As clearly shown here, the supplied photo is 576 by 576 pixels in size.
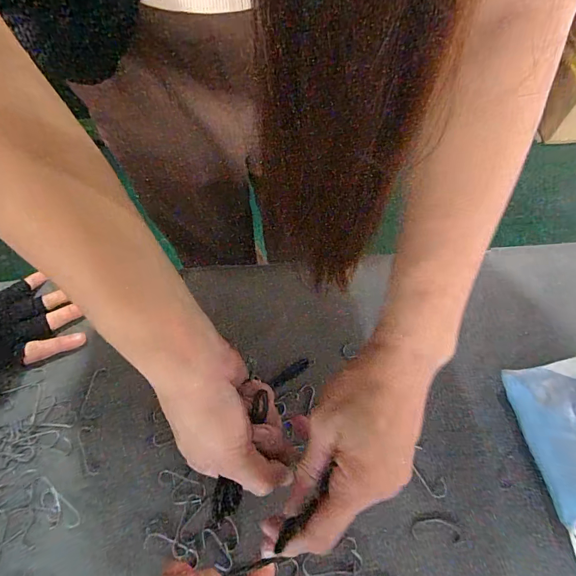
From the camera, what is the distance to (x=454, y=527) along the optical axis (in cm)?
30.9

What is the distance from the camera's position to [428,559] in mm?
302

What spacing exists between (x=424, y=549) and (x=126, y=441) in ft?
0.88

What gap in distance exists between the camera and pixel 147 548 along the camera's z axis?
1.012 ft

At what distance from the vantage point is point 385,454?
0.681 feet

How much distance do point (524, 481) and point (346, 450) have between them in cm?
20.2

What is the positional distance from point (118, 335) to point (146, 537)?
202mm

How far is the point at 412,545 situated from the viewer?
30.6cm

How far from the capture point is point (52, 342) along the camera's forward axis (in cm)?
37.7

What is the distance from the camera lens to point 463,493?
1.036ft

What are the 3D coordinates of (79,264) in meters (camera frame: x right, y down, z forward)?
(-0.117, -0.013, 0.215)

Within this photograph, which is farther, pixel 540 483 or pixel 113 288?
pixel 540 483

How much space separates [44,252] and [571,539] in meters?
0.42

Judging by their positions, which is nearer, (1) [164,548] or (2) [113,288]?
(2) [113,288]

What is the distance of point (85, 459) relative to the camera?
34.0 cm

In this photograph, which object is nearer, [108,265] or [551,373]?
[108,265]

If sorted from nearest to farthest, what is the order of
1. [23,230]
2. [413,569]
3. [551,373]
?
[23,230], [413,569], [551,373]

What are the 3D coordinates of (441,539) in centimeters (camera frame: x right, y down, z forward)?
(12.4, 20.2, 30.7)

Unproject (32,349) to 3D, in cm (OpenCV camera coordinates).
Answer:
(-24.9, 6.0, 37.2)

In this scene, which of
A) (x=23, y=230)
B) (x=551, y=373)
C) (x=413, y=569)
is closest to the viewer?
(x=23, y=230)

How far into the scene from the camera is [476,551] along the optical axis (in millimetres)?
301

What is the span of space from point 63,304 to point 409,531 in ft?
1.26

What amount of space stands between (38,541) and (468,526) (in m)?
0.35
